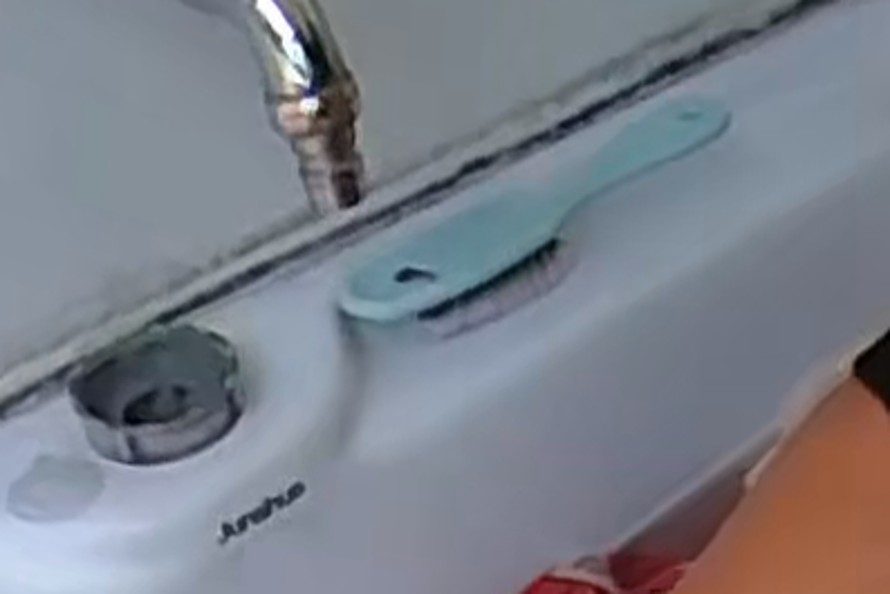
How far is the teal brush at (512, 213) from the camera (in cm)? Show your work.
Edges: (345, 314), (728, 121)
Actual size parallel to the image plane ≈ 15.7 cm
Size in the image = sqrt((728 - 345)^2 + (314 - 121)^2) = 429 px
Focal length ≈ 1710 px
Distance = focal length * actual size / size in the image = 1710 * 15.7 / 429 = 62.6 cm
